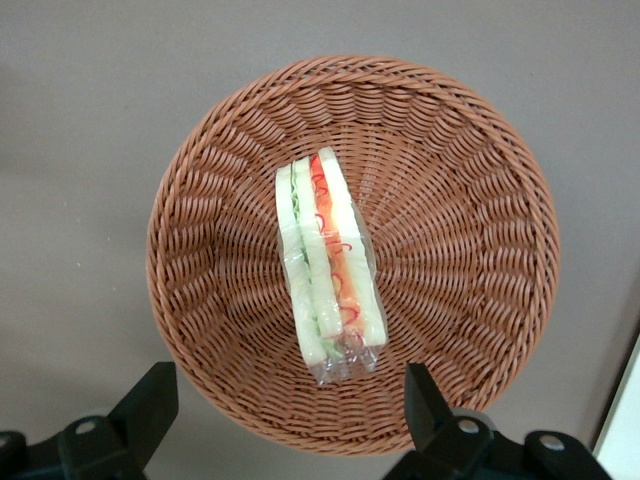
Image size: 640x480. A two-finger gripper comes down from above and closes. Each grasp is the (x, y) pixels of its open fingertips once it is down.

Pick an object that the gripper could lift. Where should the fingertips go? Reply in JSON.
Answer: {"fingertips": [[266, 320], [406, 263]]}

